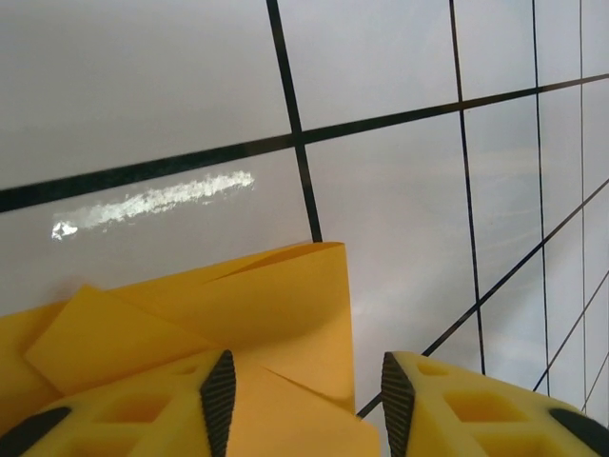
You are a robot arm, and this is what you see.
Of the point at (322, 377) and the point at (209, 210), the camera is farther from the point at (322, 377).
The range from the camera to the point at (84, 215) is 7.5 cm.
Straight-line distance, the point at (583, 199) to the point at (84, 215): 37.3 cm.
Of the two, the point at (302, 248) and the point at (583, 199), the farther is the point at (583, 199).
Relative to the camera, the point at (216, 387) sits at a depth of 8.3 cm.
The depth of the point at (318, 176) is 11.6 cm.
The point at (209, 210) and the point at (318, 176) sit about 3.8 cm from each other.
